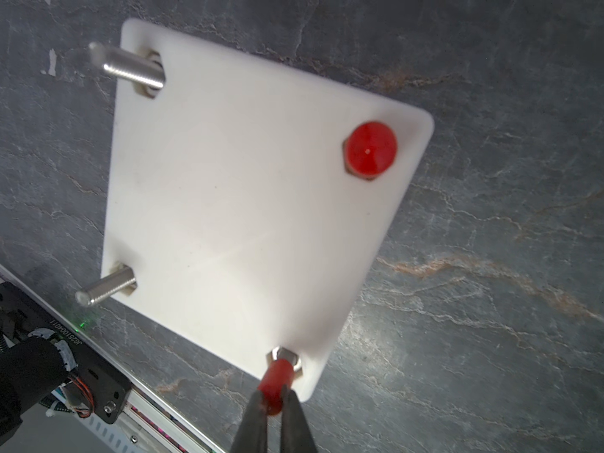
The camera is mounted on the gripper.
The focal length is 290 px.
Could you tell me whether the cream-white box seen at (x=236, y=198) would fit into a gap 0.2 m wide? Write 1 for yes and 0 for no.
1
Work out how far the cream-white box seen at (x=236, y=198) is from the camera's viewpoint. In m, please.
roughly 0.101 m
Quick one: depth of the smooth red plastic sleeve seen at (x=278, y=374)? In m, please.
roughly 0.103 m
